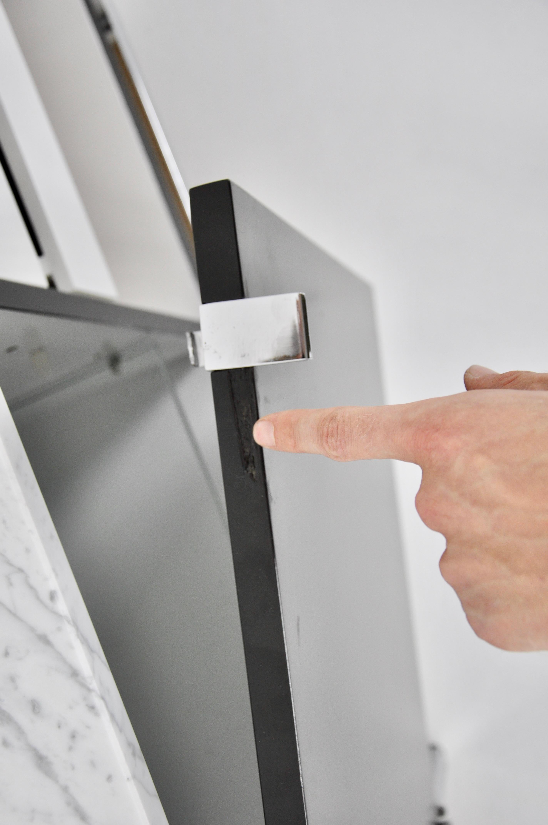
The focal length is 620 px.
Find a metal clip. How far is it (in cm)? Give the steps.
Position in the image: (251, 331)
Edge pixels: (186, 343), (307, 322)
Apparent span = sqrt((307 - 186)**2 + (343 - 322)**2) = 123 px
Real span ~ 5.4 cm
Depth = focal length * real span / apparent span = 620 * 5.4 / 123 = 27.2 cm
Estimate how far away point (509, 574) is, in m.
0.237
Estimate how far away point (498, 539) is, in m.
0.239
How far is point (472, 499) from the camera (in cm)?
24.1
